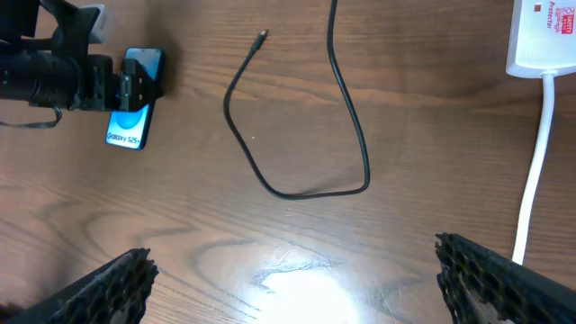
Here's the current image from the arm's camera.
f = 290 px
What is the forward (approach-axis) distance from the jaw tips to the charger at (293, 195) in centimetres? Return JSON.
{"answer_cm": 23.1}
With 41 cm more along my pointing direction, would I still be short of the socket at (540, 36)? Return JSON.
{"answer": false}
To center the socket at (540, 36) on the gripper's axis, what sideways and vertical motion is required in centimetres? Return JSON. Count right and down as positive.
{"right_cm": 23.7, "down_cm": -6.4}
Which side of the fingers is the charger at (293, 195) on, and how far over in centimetres? Return JSON. Positive means right.
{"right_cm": 0.9}
